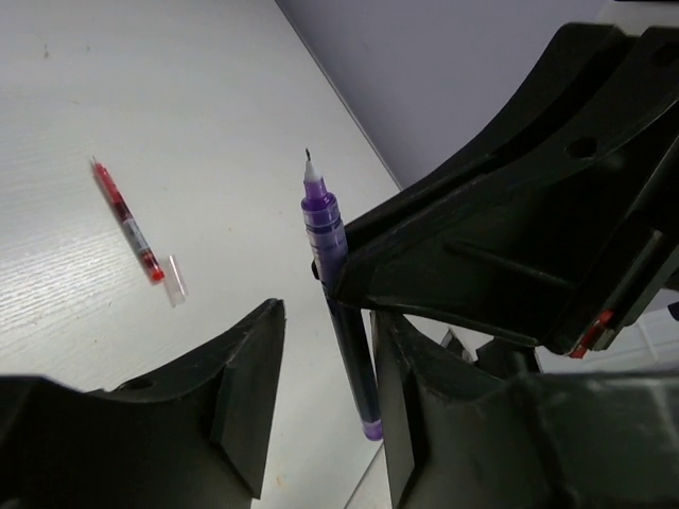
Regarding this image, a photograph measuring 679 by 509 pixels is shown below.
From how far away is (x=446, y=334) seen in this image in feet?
2.12

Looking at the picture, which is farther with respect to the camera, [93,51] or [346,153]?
[346,153]

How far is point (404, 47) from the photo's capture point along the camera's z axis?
2.352 feet

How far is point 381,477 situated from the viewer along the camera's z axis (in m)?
0.43

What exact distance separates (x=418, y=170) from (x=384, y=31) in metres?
0.25

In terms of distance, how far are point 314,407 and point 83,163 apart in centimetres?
30.8

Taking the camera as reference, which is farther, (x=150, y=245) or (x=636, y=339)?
(x=636, y=339)

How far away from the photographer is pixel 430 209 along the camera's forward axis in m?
0.12

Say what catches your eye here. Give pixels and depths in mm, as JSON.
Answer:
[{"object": "purple pen", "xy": [324, 223], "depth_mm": 107}]

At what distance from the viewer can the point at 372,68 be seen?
2.481 feet

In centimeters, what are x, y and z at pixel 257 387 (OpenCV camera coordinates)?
(-2.0, 3.0, 9.9)

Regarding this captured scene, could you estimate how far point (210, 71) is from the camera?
0.53 metres

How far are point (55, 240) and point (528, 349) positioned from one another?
1.562 feet

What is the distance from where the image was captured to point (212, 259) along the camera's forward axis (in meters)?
0.41

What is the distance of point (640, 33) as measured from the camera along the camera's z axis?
0.13m

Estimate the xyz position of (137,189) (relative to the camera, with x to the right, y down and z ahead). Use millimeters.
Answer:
(-190, -66, 381)

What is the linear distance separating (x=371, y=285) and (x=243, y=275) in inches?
12.77

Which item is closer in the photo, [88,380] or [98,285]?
[88,380]
